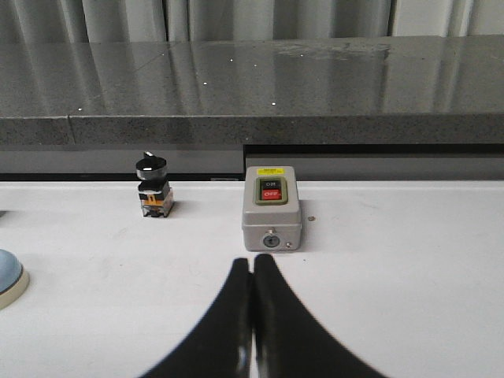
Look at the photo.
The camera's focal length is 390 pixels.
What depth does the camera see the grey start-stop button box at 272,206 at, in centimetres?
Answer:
~38.1 cm.
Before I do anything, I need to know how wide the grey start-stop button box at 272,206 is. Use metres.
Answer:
~0.057 m.
